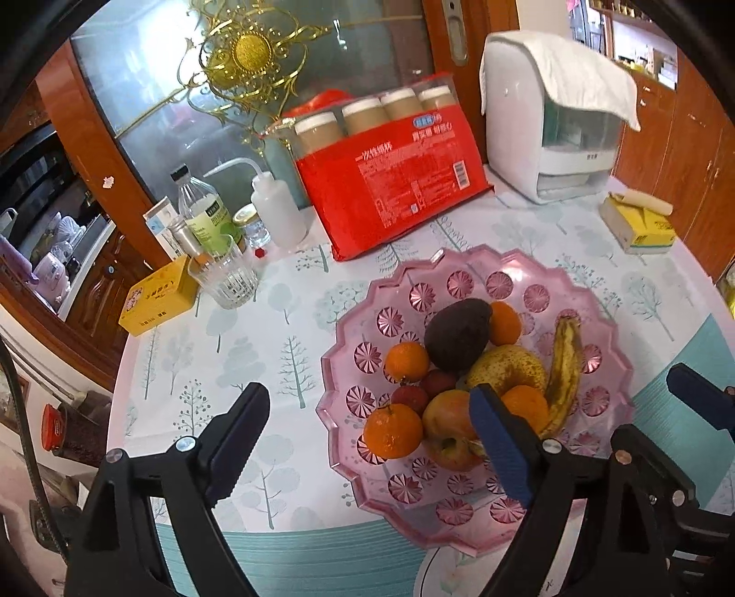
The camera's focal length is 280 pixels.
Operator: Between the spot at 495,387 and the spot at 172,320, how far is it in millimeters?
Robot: 496 millimetres.
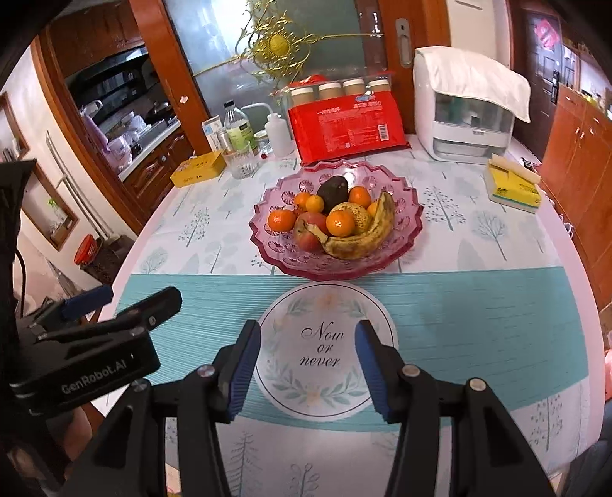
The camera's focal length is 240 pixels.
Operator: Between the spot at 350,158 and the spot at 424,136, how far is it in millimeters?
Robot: 208 millimetres.
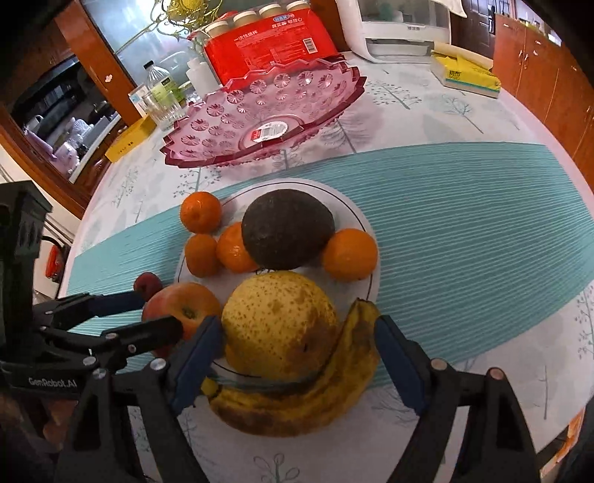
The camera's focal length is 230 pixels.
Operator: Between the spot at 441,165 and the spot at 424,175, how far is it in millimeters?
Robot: 31 millimetres.
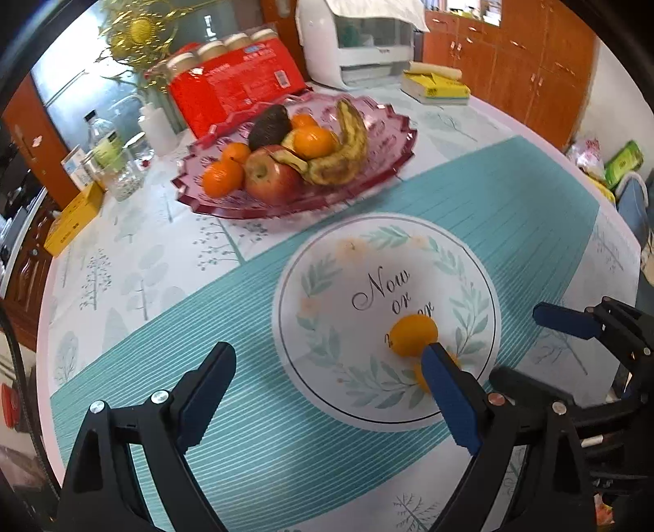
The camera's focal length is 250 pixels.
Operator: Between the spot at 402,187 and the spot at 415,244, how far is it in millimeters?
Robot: 85 millimetres.
